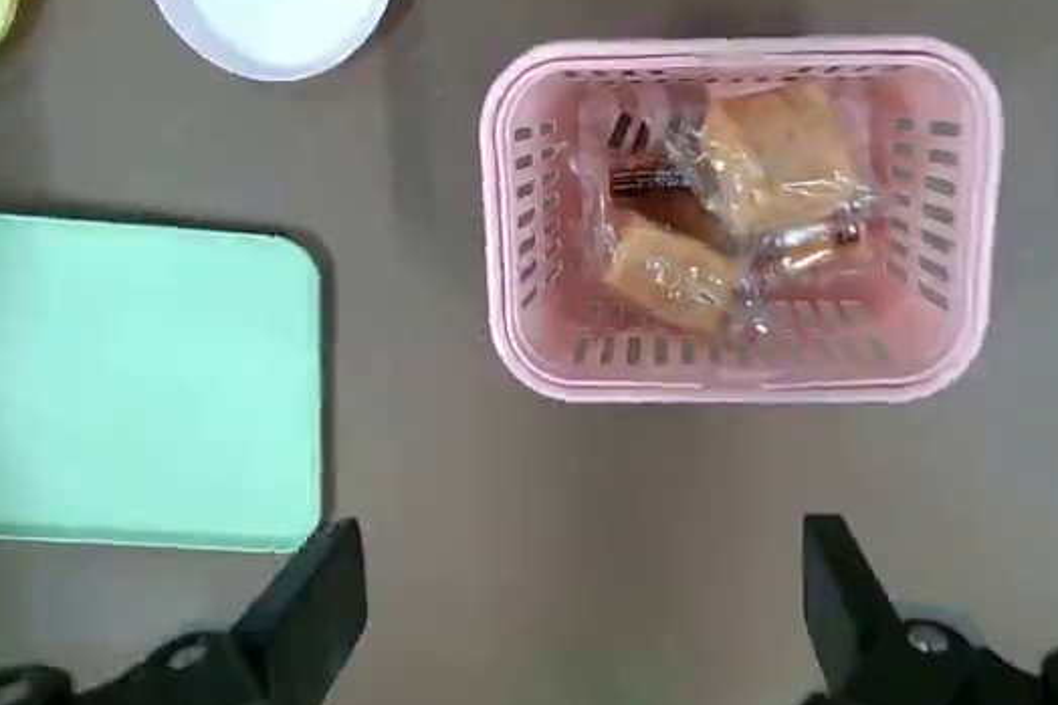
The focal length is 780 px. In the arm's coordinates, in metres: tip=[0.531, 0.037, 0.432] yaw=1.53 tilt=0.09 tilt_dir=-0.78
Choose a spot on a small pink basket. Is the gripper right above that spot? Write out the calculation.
Small pink basket: at (735, 223)
Going straight down, the gripper lands at: (652, 247)
Offset right in the image ≈ 0.048 m
Offset up in the image ≈ 0.015 m
Image right, in the arm's axes = (cos(yaw), sin(yaw)) = (cos(1.53), sin(1.53)) = (0.041, 0.999)
Image up, in the arm's axes = (-sin(yaw), cos(yaw)) = (-0.999, 0.041)
Move = offset right * image right + offset up * image up = 0.048 * (0.041, 0.999) + 0.015 * (-0.999, 0.041) = (-0.013, 0.049) m
Target = tip + move = (0.531, 0.037) + (-0.013, 0.049) = (0.518, 0.086) m
Distance to move = sqrt((-0.013)^2 + 0.049^2) = 0.051 m
Lined up (within 0.02 m)? 0.051 >= 0.02, so no
